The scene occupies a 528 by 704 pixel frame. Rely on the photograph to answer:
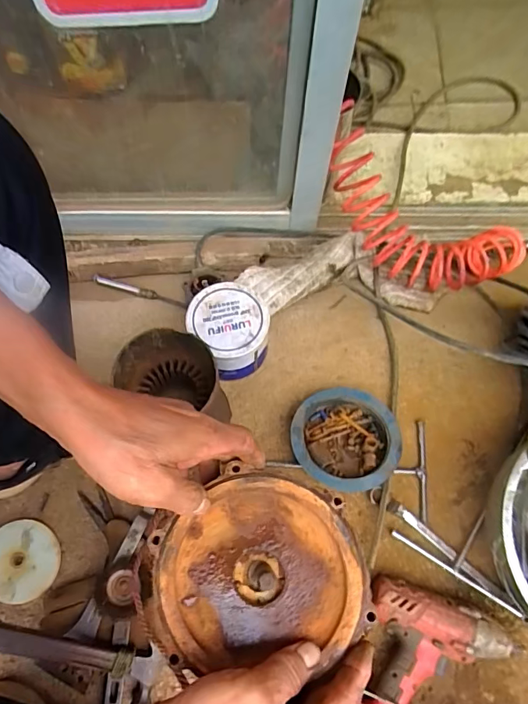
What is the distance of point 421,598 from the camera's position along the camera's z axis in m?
0.534

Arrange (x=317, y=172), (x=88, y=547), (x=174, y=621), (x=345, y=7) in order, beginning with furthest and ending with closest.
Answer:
(x=317, y=172), (x=88, y=547), (x=345, y=7), (x=174, y=621)

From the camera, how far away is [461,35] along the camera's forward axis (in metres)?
1.022

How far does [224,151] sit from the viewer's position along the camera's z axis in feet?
2.340

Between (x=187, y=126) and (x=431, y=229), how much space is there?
1.501ft

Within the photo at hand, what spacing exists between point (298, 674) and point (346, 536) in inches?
3.69

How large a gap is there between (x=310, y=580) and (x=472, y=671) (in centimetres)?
42.8

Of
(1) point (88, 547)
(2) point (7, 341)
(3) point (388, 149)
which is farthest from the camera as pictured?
(3) point (388, 149)

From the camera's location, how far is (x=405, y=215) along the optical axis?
33.57 inches

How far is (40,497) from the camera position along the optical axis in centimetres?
60.3

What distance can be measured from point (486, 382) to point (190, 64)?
603mm

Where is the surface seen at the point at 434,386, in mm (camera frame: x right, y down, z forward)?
(255, 60, 696)

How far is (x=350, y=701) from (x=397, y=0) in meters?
1.261

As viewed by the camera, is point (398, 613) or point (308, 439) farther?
point (308, 439)

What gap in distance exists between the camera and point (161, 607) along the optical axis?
277 millimetres

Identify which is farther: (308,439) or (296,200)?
(296,200)

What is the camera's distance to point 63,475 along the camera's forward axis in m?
0.619

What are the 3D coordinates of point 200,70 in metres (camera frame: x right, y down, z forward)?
(-0.088, -0.358, 0.609)

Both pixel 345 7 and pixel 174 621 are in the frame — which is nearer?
pixel 174 621

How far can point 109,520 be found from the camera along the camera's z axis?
579mm

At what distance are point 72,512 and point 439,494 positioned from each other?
21.06 inches

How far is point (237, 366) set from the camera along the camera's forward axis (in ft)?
2.108

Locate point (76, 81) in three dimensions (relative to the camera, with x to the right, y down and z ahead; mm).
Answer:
(-254, -356, 606)
